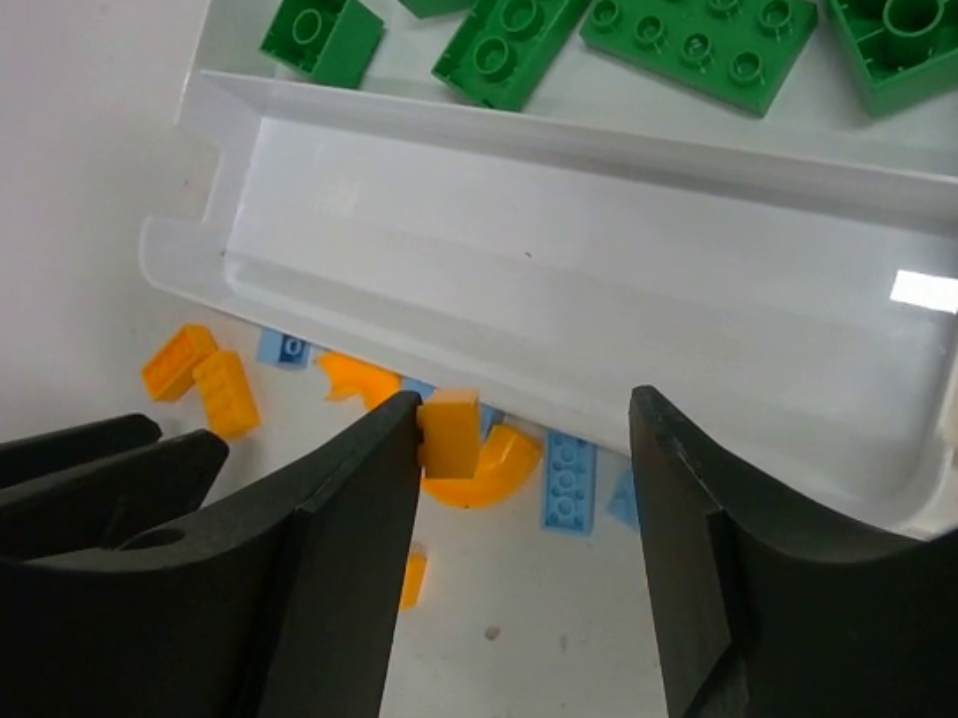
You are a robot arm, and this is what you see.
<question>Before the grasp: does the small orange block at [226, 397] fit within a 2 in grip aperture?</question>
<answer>Yes.</answer>
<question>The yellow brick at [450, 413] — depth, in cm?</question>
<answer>13.2 cm.</answer>
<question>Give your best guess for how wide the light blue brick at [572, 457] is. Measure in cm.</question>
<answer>1.7 cm.</answer>
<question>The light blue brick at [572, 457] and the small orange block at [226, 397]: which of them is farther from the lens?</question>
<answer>The small orange block.</answer>
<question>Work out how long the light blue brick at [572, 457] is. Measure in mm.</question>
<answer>29 mm.</answer>
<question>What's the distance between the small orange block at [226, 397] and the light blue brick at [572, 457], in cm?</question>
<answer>14.1 cm.</answer>
